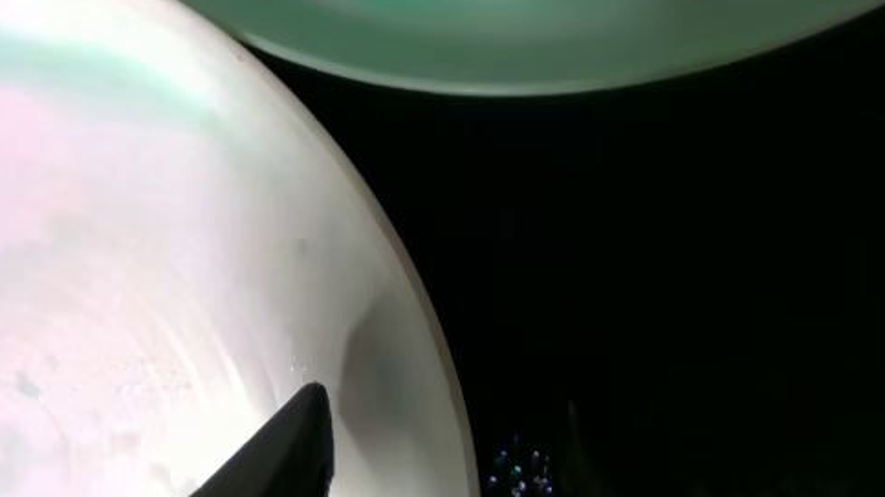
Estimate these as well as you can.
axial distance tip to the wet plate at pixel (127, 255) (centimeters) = 2.7
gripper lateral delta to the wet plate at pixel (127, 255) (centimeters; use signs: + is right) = -5.7
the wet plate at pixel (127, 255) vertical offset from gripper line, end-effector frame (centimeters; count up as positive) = 1.7
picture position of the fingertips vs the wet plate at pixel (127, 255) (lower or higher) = lower
